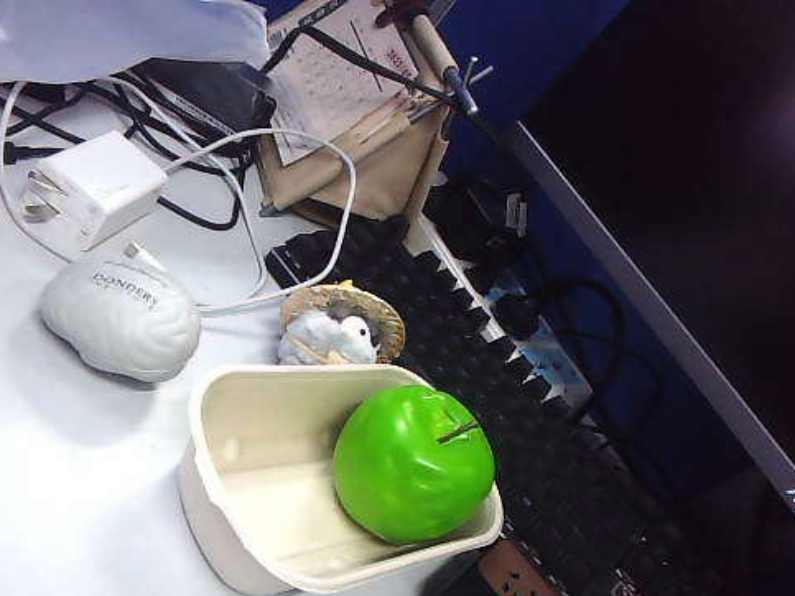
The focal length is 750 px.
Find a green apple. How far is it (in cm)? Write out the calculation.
Position in the image: (412, 453)
Opposite edges: (355, 520), (467, 408)
Apparent span = √((467 - 355)² + (520 - 408)²) = 158 px
Real span ≈ 8.4 cm
Distance from the camera = focal length · real span / apparent span = 750 · 8.4 / 158 = 39.9 cm
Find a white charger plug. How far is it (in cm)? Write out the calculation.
Position in the image: (101, 181)
Opposite edges: (67, 149), (132, 221)
Apparent span = √((132 - 67)² + (221 - 149)²) = 97 px
Real span ≈ 5.1 cm
Distance from the camera = focal length · real span / apparent span = 750 · 5.1 / 97 = 39.4 cm
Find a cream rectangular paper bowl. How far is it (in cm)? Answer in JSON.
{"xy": [274, 530], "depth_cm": 36.8}
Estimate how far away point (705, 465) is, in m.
0.569
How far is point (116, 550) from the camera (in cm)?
31.5
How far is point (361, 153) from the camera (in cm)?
51.2
